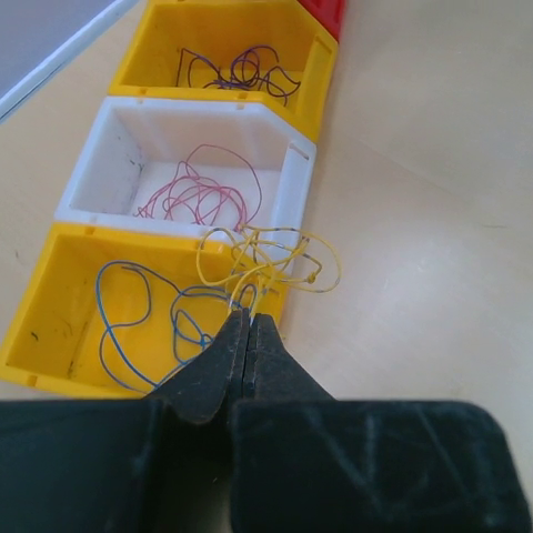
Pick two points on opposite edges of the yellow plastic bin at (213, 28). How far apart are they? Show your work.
Actual size ≈ 17.9 cm
Edge pixels: (137, 32), (329, 76)
Size in pixels = sqrt((329 - 137)^2 + (76 - 32)^2) = 197 px
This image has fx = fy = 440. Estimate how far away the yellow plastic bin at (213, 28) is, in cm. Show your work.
Distance from the camera = focal length * actual size / size in pixels = 440 * 17.9 / 197 = 40.0 cm
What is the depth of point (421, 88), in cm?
41.0
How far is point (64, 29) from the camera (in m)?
0.520
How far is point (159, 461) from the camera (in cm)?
4.2
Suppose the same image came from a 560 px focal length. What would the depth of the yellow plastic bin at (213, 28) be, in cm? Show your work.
Distance from the camera = focal length * actual size / size in pixels = 560 * 17.9 / 197 = 50.9 cm
